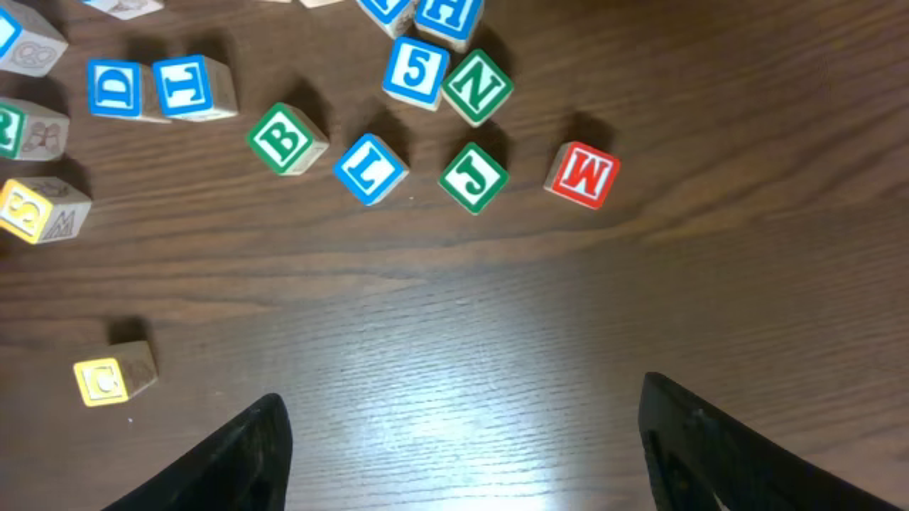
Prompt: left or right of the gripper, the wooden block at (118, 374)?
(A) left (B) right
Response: (A) left

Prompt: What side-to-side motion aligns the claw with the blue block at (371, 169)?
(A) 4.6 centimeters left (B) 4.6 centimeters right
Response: (A) 4.6 centimeters left

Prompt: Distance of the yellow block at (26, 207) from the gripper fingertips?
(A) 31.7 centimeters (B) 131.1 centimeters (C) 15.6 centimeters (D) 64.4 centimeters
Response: (A) 31.7 centimeters

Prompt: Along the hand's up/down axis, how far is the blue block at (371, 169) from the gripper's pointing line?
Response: 0.6 centimeters up

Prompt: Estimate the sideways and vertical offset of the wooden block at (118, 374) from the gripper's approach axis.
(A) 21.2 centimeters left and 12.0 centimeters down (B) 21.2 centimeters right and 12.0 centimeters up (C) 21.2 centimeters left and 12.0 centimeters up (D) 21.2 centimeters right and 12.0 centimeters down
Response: (A) 21.2 centimeters left and 12.0 centimeters down

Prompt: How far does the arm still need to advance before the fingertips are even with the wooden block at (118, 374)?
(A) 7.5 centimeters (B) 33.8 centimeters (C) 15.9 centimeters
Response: (C) 15.9 centimeters

